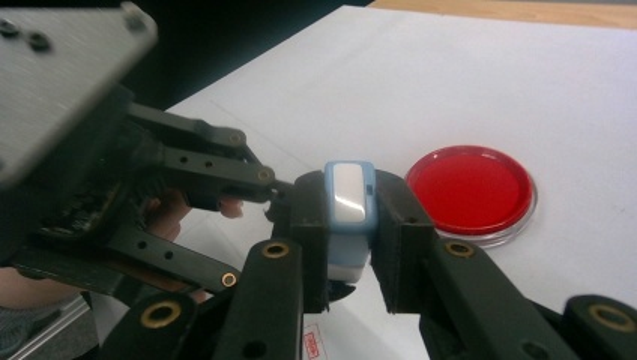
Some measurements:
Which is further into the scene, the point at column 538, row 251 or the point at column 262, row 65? The point at column 262, row 65 is further.
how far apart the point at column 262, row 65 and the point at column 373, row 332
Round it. Approximately 41 centimetres.
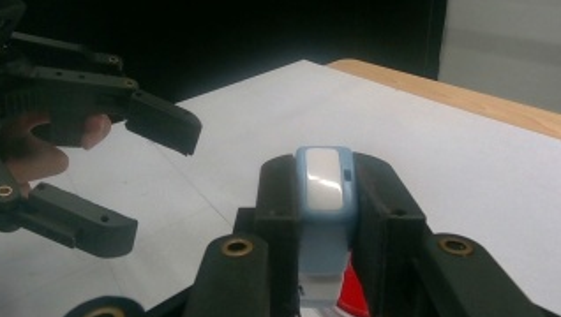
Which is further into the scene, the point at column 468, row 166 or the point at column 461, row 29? The point at column 461, row 29 is further.
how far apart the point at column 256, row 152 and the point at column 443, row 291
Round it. Approximately 35 centimetres.
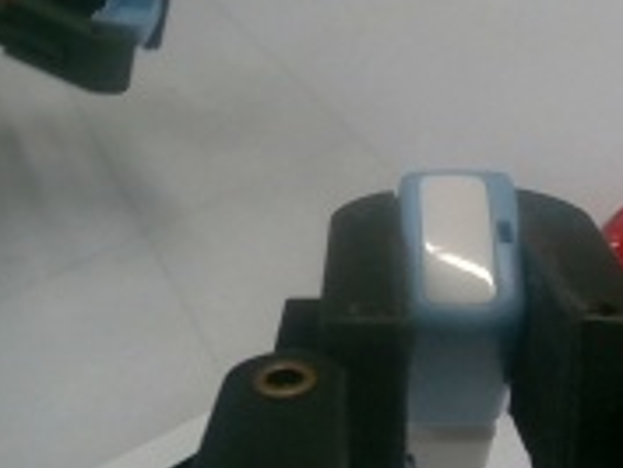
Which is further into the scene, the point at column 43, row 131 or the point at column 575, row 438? The point at column 43, row 131 is further.
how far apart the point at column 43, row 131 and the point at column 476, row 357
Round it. Approximately 33 centimetres.
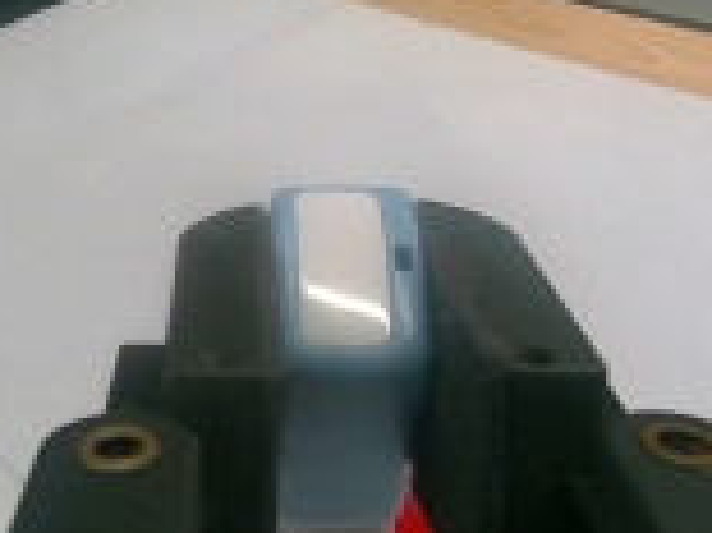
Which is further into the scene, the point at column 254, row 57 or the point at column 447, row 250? The point at column 254, row 57 is further.
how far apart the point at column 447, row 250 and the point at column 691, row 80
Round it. Approximately 41 centimetres.
